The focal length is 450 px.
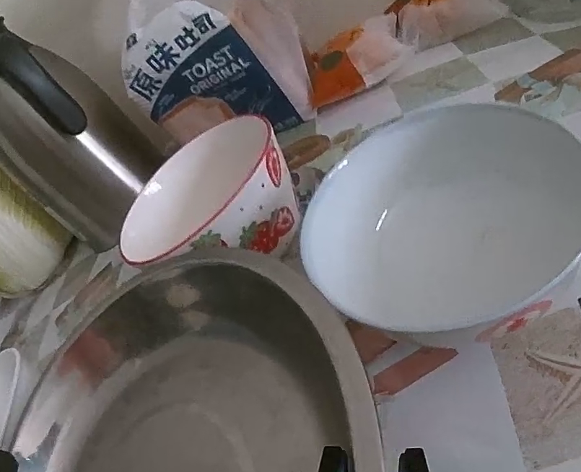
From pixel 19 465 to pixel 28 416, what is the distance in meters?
0.03

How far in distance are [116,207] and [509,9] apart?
413mm

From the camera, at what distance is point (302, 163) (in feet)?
1.06

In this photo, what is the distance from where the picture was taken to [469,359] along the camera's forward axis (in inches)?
6.38

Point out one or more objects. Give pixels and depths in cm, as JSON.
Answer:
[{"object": "toast bag", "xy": [198, 59], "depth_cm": 32.7}, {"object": "snack packet", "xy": [357, 52], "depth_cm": 33.6}, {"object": "large steel basin", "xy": [184, 434], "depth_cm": 18.0}, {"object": "pale round bowl", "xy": [451, 218], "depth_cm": 18.3}, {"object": "strawberry-patterned bowl", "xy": [213, 196], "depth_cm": 30.1}]

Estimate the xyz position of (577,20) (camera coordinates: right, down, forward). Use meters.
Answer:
(0.227, -0.205, 0.293)

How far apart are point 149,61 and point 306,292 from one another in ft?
0.90

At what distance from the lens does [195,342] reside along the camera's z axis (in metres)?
0.20

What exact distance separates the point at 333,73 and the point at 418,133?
0.579ft

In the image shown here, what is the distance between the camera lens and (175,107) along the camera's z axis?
36.1cm

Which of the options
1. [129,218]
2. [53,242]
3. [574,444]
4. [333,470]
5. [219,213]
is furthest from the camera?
[53,242]

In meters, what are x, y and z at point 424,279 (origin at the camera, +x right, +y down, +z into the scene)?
(0.054, 0.017, 0.172)

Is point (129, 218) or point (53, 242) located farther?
point (53, 242)

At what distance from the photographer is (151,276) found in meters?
0.21

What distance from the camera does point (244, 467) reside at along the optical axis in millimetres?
153

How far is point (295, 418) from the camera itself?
0.15 m

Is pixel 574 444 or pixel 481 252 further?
pixel 481 252

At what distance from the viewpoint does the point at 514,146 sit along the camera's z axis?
0.550 feet
